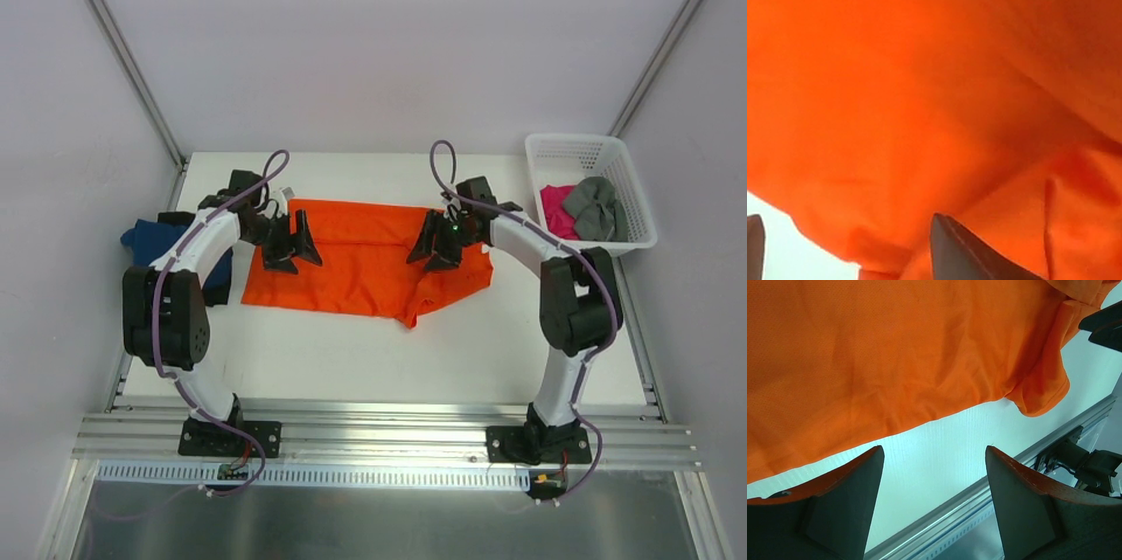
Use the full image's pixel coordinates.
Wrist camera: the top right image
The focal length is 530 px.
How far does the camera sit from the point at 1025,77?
0.177m

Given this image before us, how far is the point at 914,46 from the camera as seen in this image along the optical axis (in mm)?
194

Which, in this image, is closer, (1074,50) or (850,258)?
(1074,50)

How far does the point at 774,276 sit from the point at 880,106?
192mm

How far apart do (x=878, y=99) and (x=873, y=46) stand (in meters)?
0.022

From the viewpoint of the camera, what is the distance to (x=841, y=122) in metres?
0.231

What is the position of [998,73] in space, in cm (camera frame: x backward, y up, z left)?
(-18.0, 2.2, -2.0)

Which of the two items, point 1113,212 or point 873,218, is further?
point 873,218

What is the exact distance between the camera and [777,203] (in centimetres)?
28.2

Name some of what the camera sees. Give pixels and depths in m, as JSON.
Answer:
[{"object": "orange t-shirt", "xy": [820, 40], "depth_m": 0.218}]

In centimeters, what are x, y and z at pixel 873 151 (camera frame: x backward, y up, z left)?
(-22.9, -0.5, 2.7)

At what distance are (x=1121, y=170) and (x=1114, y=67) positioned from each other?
0.030m

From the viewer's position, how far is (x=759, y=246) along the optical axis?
134mm

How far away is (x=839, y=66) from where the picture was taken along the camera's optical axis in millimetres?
218

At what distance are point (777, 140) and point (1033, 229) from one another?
0.141 m

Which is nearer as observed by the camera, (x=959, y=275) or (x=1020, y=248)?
(x=959, y=275)

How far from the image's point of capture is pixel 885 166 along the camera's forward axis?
0.228m

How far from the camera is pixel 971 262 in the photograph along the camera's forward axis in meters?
0.106
